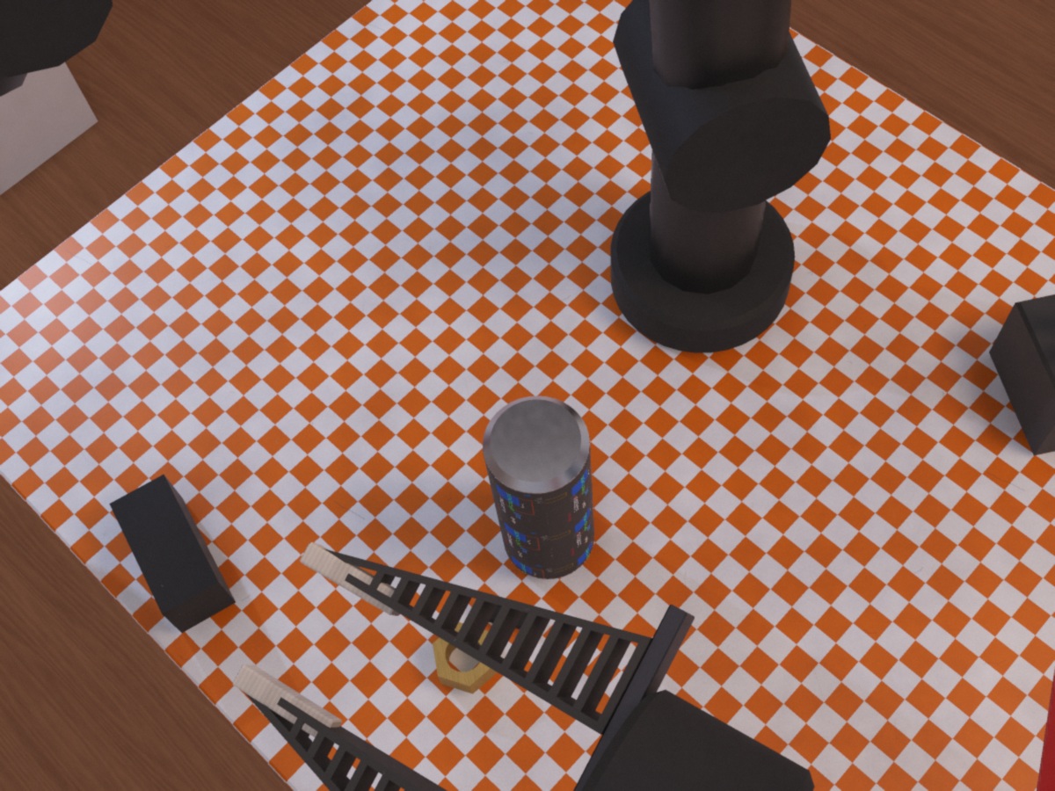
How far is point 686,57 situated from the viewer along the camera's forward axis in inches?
23.33

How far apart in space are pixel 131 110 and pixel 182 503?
1.53 meters

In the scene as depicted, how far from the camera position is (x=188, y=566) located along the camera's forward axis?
0.71 metres

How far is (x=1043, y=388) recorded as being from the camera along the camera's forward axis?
27.99 inches

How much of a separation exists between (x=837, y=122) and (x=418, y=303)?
0.31 meters

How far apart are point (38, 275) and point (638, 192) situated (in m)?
0.41

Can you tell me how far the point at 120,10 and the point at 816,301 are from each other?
177.5 cm

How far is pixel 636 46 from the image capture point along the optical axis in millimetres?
645

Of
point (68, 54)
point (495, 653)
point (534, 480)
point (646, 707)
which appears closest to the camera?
point (646, 707)

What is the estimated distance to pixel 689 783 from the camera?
0.35 metres

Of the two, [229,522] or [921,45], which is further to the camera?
[921,45]

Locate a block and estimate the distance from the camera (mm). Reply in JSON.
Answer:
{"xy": [171, 554], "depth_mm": 712}

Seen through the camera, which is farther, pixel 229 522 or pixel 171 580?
pixel 229 522

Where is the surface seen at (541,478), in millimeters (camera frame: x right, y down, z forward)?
(7, 40, 611)

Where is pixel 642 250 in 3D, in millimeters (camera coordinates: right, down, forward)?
(71, -90, 786)

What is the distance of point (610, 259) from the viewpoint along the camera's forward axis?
796 millimetres

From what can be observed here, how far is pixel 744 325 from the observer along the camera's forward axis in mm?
765

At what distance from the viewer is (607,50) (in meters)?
0.91
